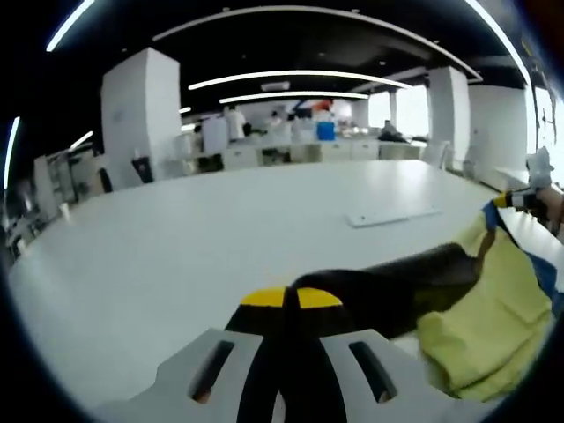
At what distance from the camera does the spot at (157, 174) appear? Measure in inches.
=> 72.2 inches
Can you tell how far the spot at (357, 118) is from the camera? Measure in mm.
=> 5244 millimeters
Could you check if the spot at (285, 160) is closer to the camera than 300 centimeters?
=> no
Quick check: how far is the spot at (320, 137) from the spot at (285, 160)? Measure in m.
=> 2.258 meters
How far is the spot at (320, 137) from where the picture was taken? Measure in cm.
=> 218.6 centimeters
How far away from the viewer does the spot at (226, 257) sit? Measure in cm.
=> 27.4 centimeters
